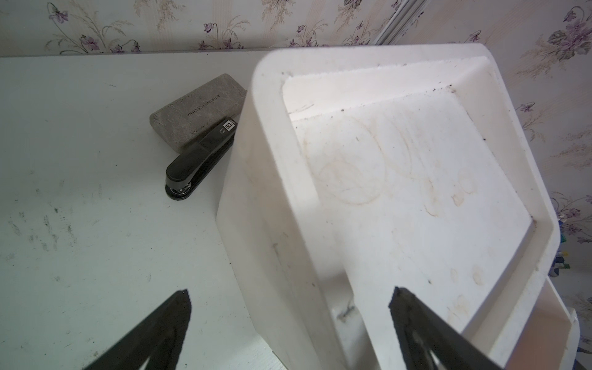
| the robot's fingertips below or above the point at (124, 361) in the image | Above. |
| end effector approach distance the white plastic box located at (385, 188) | 2.5 inches. |
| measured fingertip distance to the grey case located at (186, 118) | 12.7 inches. |
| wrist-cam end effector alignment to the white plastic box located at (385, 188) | 2.5 inches to the right, 0.8 inches up. |
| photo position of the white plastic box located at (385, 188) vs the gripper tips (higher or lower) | Higher. |
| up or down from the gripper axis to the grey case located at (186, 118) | Up. |
